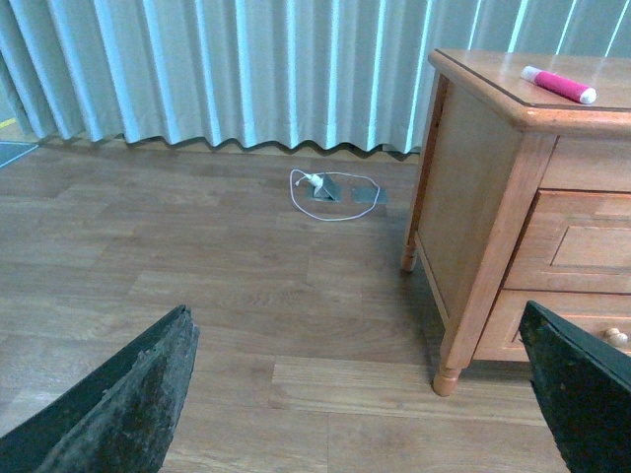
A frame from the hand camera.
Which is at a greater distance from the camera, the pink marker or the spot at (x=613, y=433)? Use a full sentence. Of the two, the pink marker and the spot at (x=613, y=433), the farther is the pink marker.
